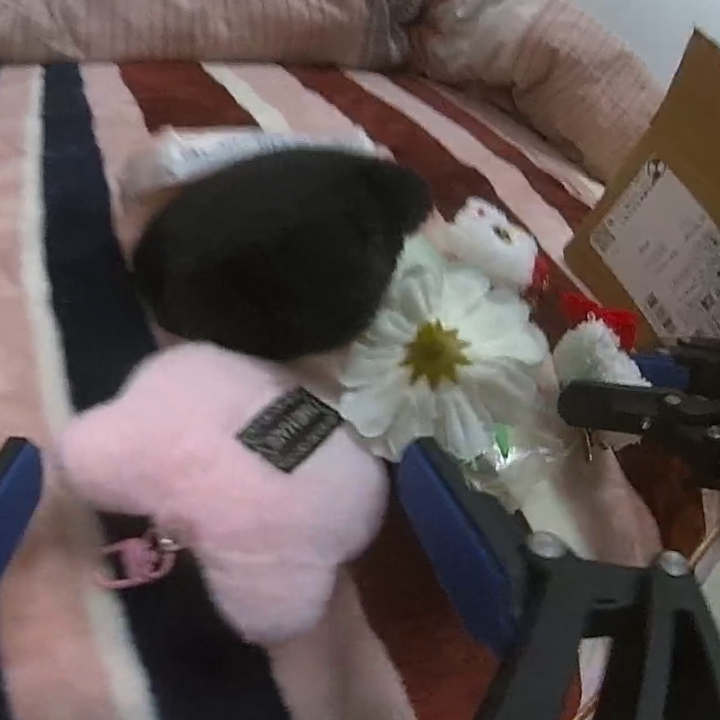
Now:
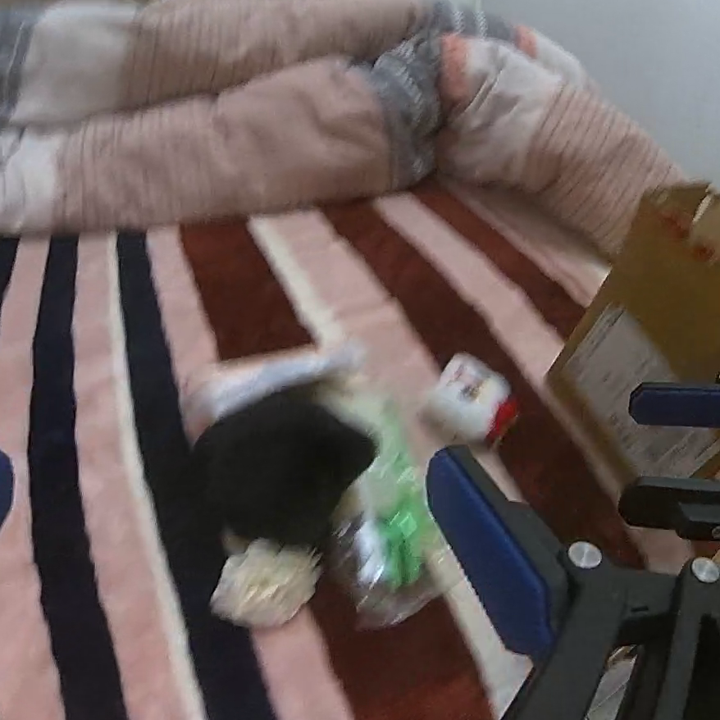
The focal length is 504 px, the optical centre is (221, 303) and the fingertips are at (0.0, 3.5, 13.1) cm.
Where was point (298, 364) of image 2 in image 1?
[297, 139]
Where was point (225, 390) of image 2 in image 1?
[187, 151]
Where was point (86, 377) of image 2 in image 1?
out of view
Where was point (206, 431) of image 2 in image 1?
[156, 213]
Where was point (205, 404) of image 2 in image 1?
[155, 170]
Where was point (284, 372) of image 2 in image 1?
[276, 139]
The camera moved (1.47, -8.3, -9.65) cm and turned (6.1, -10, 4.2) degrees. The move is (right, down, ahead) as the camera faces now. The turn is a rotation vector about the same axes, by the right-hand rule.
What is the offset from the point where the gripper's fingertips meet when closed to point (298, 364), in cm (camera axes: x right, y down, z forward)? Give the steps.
In image 1: (297, 139)
Lens distortion: small
Corrected for the turn = (297, 139) rotated by (-6.1, 10, -4.2) degrees = (376, 183)
Disparity in y = 183 - 364 = -181 px
Pixels from centre = 183 - 303 = -120 px
Depth = (focal length · move down - pixels from centre · move ahead) / disparity = (504 · (-8.3) - (-120) · (-9.65)) / (-181) = (-4183.2 - 1158) / (-181) = -5341.2 / (-181) = 29.5 cm
Right of the camera = (x - centre x) · depth / focal length = (298 - 221) · 29.5 / 504 = 4.5 cm
Down from the camera = (y - centre y) · depth / focal length = (364 - 303) · 29.5 / 504 = 3.6 cm
From the fingertips = (right, down, depth) - fingertips = (4.5, 3.6, 29.5) - (0.0, 3.5, 13.1) = (4.5, 0.1, 16.4) cm
Would the fingertips close on that exact spot? no
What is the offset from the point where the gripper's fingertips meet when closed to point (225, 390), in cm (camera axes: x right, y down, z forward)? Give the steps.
In image 1: (187, 151)
Lens distortion: small
Corrected for the turn = (187, 151) rotated by (-6.1, 10, -4.2) degrees = (266, 207)
Disparity in y = 207 - 390 = -183 px
Pixels from centre = 207 - 303 = -96 px
Depth = (focal length · move down - pixels from centre · move ahead) / disparity = (504 · (-8.3) - (-96) · (-9.65)) / (-183) = (-4183.2 - 926.4) / (-183) = -5109.6 / (-183) = 27.9 cm
Right of the camera = (x - centre x) · depth / focal length = (225 - 221) · 27.9 / 504 = 0.2 cm
Down from the camera = (y - centre y) · depth / focal length = (390 - 303) · 27.9 / 504 = 4.8 cm
From the fingertips = (right, down, depth) - fingertips = (0.2, 4.8, 27.9) - (0.0, 3.5, 13.1) = (0.2, 1.3, 14.8) cm
Would the fingertips close on that exact spot? no
